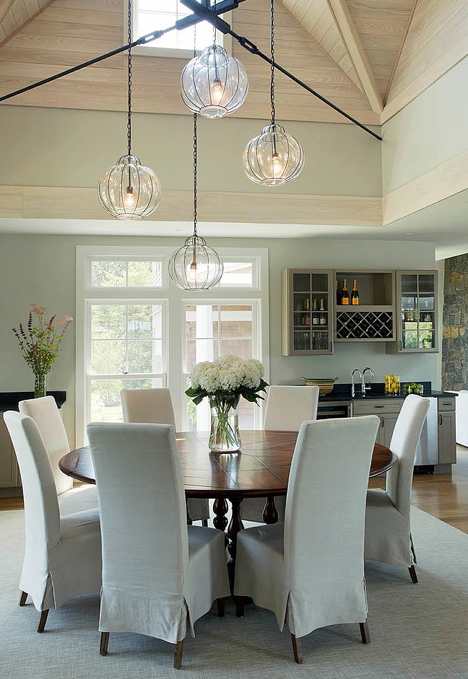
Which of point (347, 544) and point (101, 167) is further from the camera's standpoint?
point (101, 167)

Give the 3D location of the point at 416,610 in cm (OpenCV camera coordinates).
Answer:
(93, 139, 311)

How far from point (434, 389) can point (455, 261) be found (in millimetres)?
2962

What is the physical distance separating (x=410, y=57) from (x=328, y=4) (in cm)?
83

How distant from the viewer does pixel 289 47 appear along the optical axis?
5.63 m

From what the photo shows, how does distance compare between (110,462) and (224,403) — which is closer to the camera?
(110,462)

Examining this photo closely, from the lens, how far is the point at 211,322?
255 inches

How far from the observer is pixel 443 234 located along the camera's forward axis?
6.38 m

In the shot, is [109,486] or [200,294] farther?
[200,294]

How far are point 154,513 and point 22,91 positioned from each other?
3097 millimetres

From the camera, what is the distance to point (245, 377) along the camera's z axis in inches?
135

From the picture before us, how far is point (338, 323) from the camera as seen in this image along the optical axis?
636 centimetres

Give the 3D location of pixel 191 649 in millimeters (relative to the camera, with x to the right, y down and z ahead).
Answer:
(-195, 1403, 2756)

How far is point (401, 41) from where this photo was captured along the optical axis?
531 cm

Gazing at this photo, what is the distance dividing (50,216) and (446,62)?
344 cm

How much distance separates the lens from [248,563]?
2.93 m

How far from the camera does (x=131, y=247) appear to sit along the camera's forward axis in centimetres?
620

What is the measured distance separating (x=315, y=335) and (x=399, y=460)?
2.89 metres

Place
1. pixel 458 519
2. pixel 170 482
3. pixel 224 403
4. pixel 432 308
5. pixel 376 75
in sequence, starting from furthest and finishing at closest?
pixel 432 308, pixel 376 75, pixel 458 519, pixel 224 403, pixel 170 482

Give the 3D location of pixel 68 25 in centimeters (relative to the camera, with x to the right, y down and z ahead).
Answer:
(-145, -275, 528)

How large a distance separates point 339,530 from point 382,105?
437 centimetres

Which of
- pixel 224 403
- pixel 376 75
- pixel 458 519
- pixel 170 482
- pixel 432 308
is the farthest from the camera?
pixel 432 308

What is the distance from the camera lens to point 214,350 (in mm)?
6471
